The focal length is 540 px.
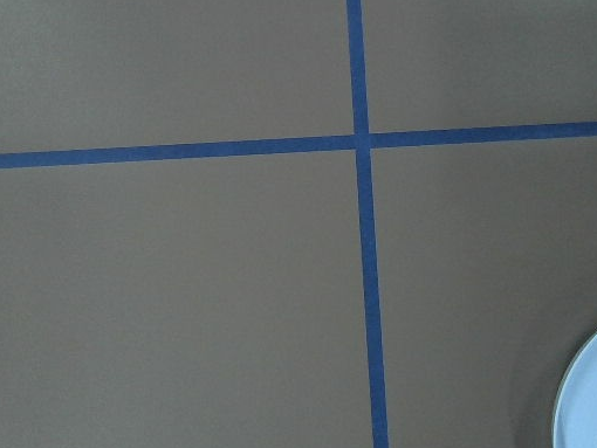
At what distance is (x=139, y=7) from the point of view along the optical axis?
369 millimetres

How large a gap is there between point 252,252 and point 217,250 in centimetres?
2.4

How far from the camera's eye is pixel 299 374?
1.193 ft

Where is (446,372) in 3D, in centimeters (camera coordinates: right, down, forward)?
(9.7, 9.8, 36.5)

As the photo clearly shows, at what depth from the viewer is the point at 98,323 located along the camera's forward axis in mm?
363

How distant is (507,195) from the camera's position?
369 mm

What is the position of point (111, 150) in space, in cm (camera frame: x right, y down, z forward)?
(-12.8, -5.1, 36.6)

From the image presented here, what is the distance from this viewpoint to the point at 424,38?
37.1cm

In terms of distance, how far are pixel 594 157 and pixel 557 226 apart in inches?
2.07

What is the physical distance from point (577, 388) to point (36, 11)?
17.43 inches

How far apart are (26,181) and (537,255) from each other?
13.73 inches

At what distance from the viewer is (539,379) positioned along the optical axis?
1.198 feet

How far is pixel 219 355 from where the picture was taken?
0.363 metres

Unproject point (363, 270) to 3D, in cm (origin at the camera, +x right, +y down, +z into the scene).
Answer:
(4.3, 3.1, 36.6)

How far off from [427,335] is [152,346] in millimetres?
184

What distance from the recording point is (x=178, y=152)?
1.204 feet

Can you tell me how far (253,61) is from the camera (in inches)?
14.54

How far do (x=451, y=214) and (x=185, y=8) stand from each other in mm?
230
